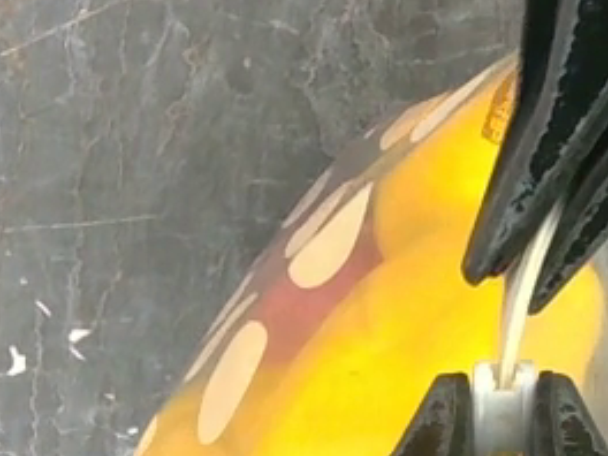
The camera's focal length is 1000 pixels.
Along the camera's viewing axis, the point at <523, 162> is 13.1 cm out.
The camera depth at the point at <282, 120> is 39.9 cm.
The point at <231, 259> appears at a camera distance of 39.4 cm.
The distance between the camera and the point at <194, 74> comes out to 41.0 cm.
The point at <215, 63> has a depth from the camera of 40.9 cm.
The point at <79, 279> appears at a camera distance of 40.5 cm.
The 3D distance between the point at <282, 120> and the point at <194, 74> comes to 4.0 cm.
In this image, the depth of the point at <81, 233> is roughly 40.8 cm.
